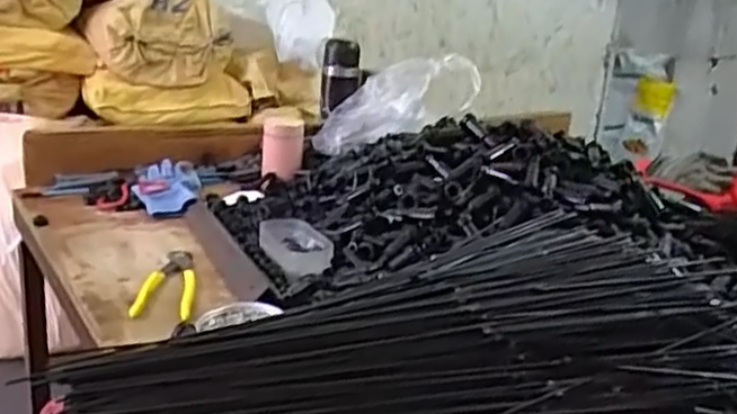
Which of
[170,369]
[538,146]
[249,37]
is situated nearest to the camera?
[170,369]

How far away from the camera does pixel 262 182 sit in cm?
123.5

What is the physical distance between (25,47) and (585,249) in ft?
6.147

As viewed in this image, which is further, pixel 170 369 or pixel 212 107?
pixel 212 107

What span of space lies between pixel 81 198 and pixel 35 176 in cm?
12.7

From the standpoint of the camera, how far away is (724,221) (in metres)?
1.024

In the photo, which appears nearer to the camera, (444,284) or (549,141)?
(444,284)

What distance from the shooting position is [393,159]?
3.556ft

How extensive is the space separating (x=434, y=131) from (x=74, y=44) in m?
1.454

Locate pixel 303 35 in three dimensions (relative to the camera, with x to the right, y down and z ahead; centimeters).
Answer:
(-18.6, -49.4, 224.7)

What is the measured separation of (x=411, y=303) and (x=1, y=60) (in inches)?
73.23

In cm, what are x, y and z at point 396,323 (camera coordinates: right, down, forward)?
(2.2, 9.2, 61.3)

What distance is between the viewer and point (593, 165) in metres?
1.001

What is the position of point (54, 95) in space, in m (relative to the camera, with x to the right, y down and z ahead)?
(-0.871, -0.311, 2.168)

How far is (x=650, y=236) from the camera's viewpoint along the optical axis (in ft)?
3.005

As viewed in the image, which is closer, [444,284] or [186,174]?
[444,284]

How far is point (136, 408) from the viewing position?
52.4cm

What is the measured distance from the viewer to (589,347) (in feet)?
2.029

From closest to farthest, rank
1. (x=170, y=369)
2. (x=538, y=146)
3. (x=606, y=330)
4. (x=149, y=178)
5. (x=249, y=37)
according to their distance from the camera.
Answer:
(x=170, y=369) → (x=606, y=330) → (x=538, y=146) → (x=149, y=178) → (x=249, y=37)

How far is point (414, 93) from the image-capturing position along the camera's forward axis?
3.861 feet

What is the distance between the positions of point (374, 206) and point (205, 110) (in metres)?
1.349

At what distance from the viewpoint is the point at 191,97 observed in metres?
2.182

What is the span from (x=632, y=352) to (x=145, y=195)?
2.423 ft
